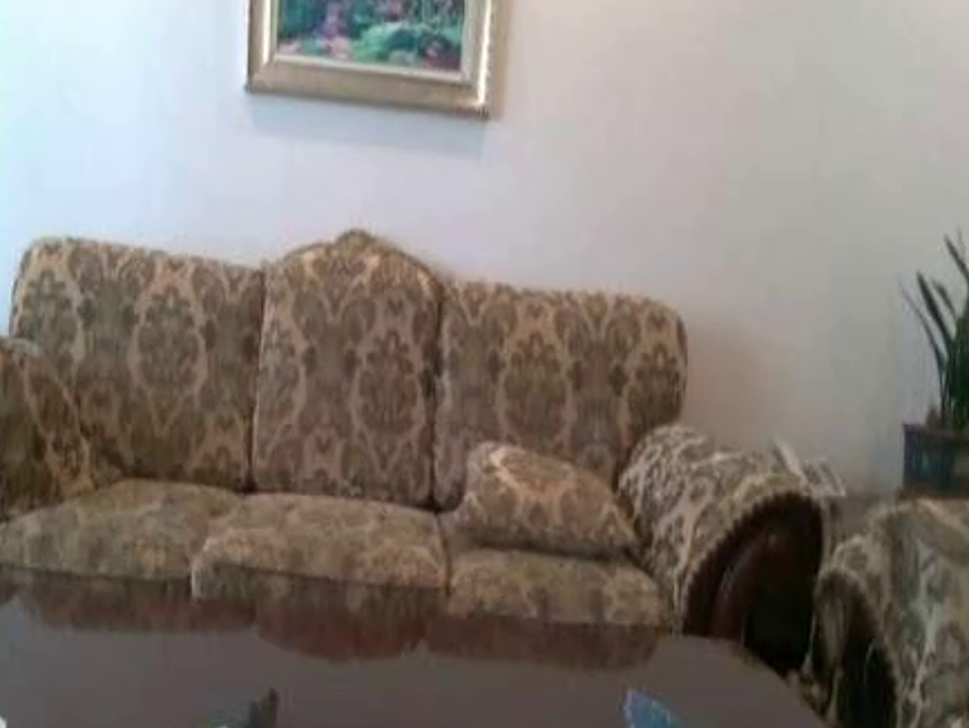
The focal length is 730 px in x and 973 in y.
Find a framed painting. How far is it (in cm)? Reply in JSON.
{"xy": [369, 12], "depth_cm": 227.7}
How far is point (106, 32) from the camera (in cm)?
227.9
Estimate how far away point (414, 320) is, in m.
2.13
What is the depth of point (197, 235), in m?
2.36
